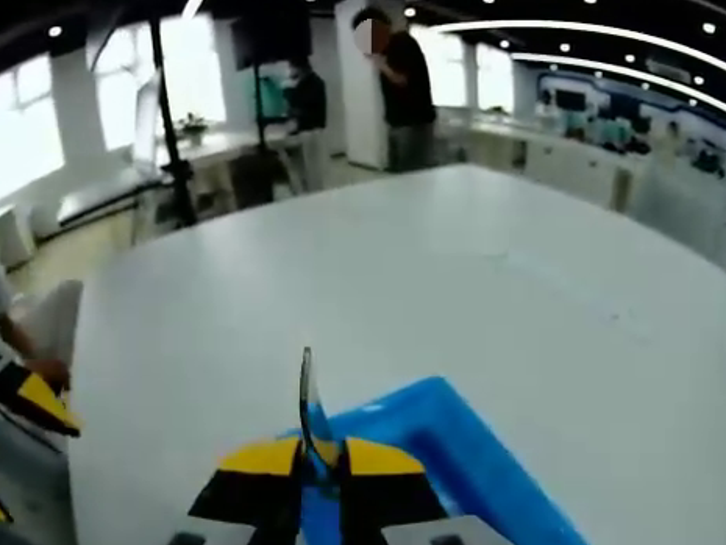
**Question:** How far into the scene is the spot at pixel (492, 308), counting from the camera?
**Answer:** 37.6 centimeters

**Question:** How far into the scene is the spot at pixel (225, 448), counting from the camera?
**Answer:** 21.5 centimeters

**Question:** How far into the scene is the spot at pixel (158, 183), counting from the camera?
**Answer:** 61.4 centimeters

**Question:** How far into the scene is the spot at pixel (302, 277), counting from the camera?
**Answer:** 44.3 centimeters

**Question:** How far into the scene is the spot at pixel (398, 228), counting from the camera?
**Answer:** 58.4 centimeters

**Question:** How far into the scene is the spot at pixel (506, 75), counting from the camera?
**Answer:** 493.9 centimeters

**Question:** The spot at pixel (158, 183) is how far from the spot at pixel (425, 392)?
**Answer:** 69.3 centimeters

**Question:** Estimate how far the spot at pixel (302, 277) lies from the spot at pixel (225, 448) in the physical scene.
**Answer:** 26.4 centimeters

